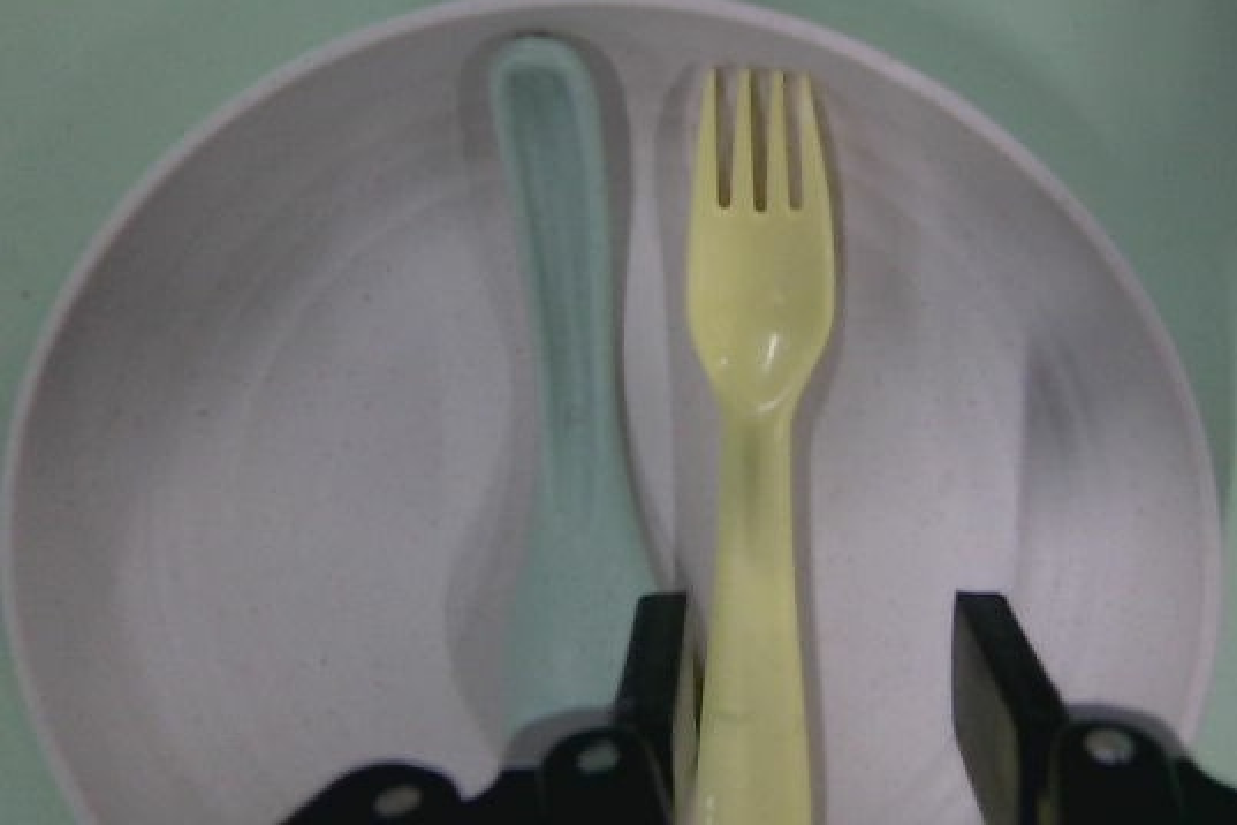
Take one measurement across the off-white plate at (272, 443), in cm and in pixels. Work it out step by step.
Real span ~ 18.6 cm
Opposite edges: (21, 405), (1192, 405)
Span in pixels = 1192 - 21 = 1171 px
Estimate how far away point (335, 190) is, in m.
0.18
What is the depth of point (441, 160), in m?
0.18
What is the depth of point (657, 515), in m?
0.20
